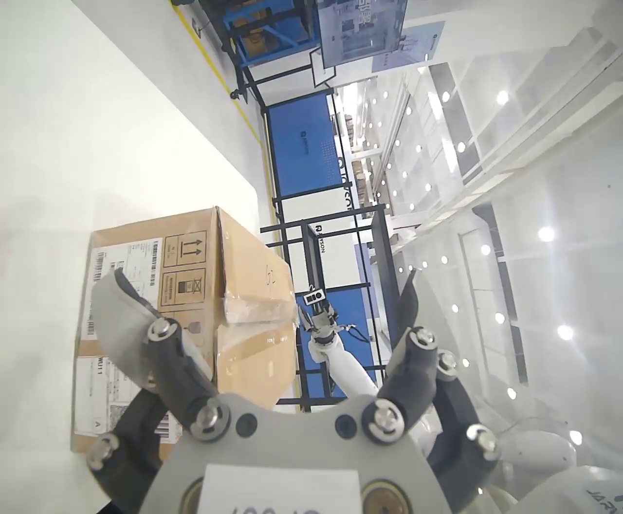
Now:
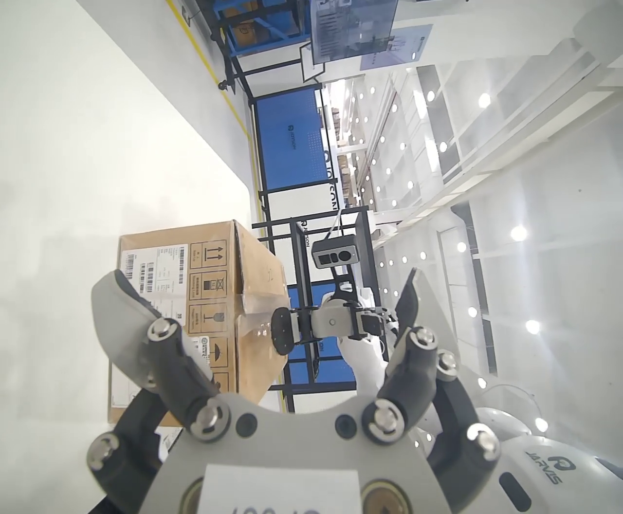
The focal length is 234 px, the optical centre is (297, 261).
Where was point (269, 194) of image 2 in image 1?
[283, 201]
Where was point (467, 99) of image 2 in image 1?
[484, 97]
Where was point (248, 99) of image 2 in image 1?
[260, 108]
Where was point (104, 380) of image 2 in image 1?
[67, 403]
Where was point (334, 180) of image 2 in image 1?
[348, 184]
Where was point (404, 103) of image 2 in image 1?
[418, 105]
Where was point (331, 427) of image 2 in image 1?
on the gripper
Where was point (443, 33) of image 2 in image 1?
[456, 30]
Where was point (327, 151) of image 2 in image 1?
[341, 157]
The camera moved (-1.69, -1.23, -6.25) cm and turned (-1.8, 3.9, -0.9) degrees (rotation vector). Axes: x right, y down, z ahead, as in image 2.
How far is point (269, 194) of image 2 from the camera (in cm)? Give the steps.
Same point in image 1: (283, 201)
Lens distortion: small
Without the rotation = (283, 201) rotated by (1.8, -3.9, 0.9) degrees = (268, 192)
Disparity in y = 192 - 194 = -2 px, too small to triangulate
Depth ≈ 348.0 cm
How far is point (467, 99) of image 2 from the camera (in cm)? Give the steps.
Same point in image 1: (484, 97)
Lens distortion: too large to triangulate
Depth ≈ 379.8 cm
